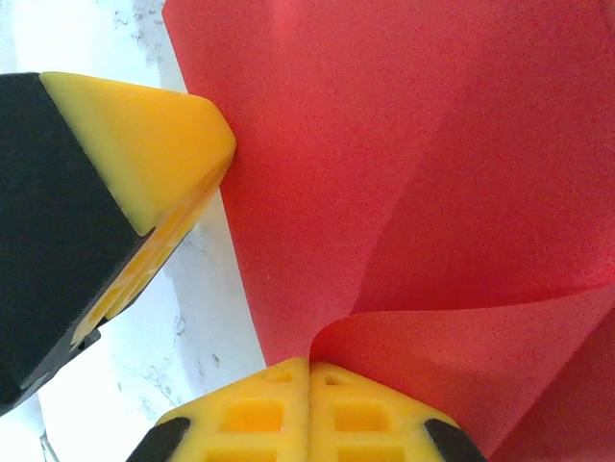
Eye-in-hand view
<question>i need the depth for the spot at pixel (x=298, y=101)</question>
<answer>3.5 inches.</answer>
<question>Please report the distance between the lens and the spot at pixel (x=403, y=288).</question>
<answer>3.1 inches.</answer>
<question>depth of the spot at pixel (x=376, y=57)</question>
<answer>2.9 inches.</answer>
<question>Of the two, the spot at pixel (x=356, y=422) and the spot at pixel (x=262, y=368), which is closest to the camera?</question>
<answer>The spot at pixel (x=356, y=422).</answer>
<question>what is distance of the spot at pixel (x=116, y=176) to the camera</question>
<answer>2.8 inches.</answer>
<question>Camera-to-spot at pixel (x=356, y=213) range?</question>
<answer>3.3 inches.</answer>
